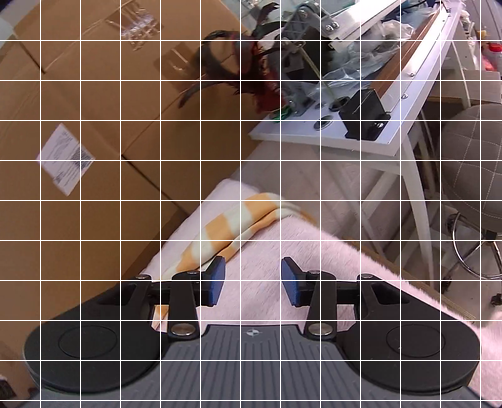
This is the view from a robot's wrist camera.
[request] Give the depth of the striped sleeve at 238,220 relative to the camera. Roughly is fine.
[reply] Approximately 22 cm.
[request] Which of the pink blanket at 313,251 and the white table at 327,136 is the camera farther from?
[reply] The white table.
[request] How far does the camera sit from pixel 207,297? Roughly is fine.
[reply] Approximately 8 cm.
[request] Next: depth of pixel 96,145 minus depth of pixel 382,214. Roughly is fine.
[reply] Approximately -40 cm.
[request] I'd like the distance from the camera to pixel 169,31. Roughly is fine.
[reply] Approximately 28 cm.
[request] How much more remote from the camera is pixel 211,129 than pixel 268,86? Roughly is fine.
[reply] Approximately 6 cm.
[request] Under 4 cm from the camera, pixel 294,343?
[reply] No.
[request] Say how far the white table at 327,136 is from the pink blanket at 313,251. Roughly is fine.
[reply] Approximately 13 cm.
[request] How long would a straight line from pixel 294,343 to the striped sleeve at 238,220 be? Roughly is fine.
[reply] Approximately 17 cm.
